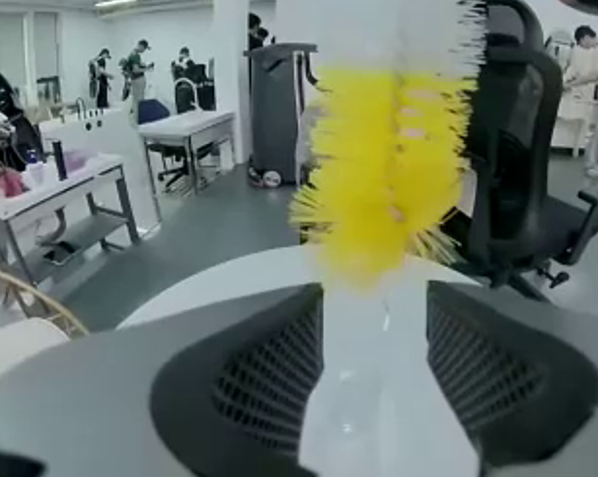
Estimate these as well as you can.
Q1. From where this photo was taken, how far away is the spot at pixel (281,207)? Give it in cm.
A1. 199.2

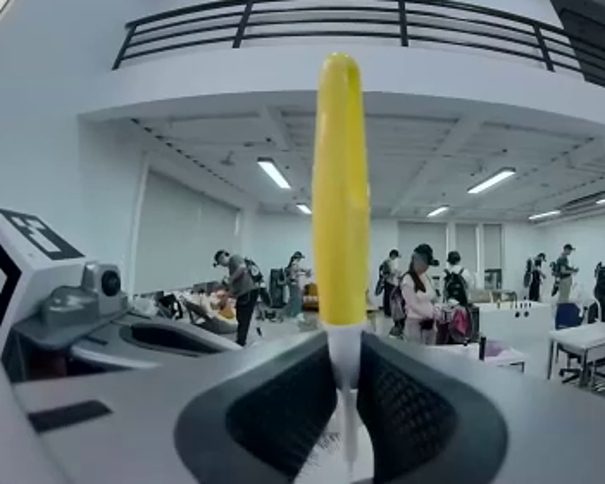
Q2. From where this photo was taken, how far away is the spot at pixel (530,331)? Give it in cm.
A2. 349.3

